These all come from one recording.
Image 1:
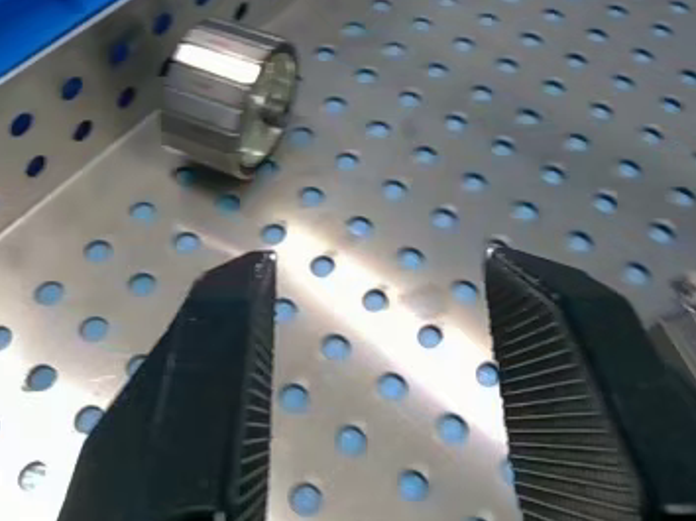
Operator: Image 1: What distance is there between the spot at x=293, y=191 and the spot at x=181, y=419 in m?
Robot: 0.151 m
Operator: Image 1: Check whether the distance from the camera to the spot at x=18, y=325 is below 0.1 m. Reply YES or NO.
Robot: NO
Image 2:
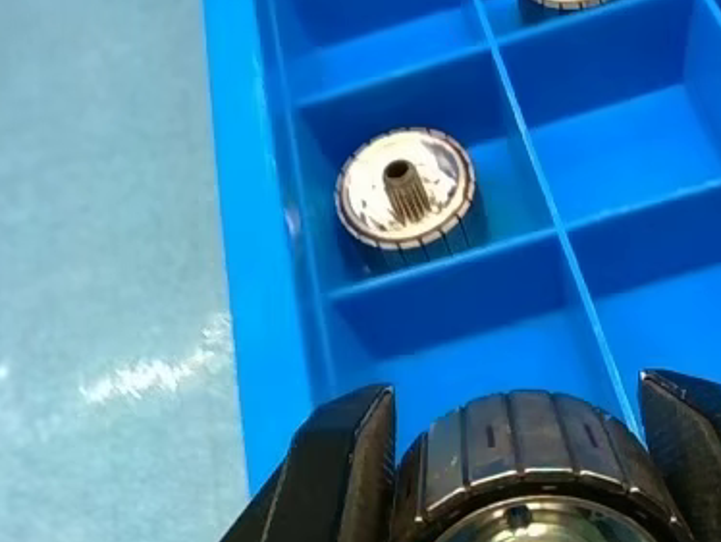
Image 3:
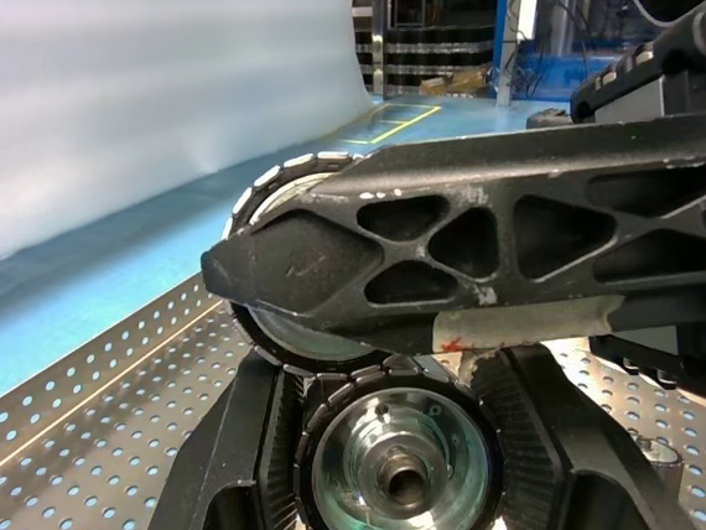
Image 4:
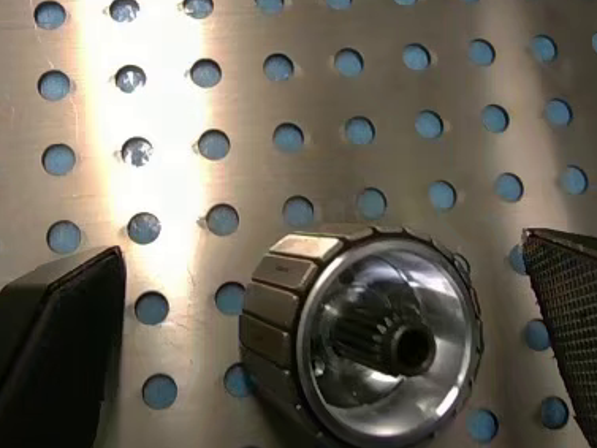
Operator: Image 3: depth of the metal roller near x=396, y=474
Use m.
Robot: 0.072 m
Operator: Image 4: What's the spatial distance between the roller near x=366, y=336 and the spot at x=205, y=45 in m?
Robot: 0.067 m
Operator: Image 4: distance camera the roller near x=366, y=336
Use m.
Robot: 0.090 m
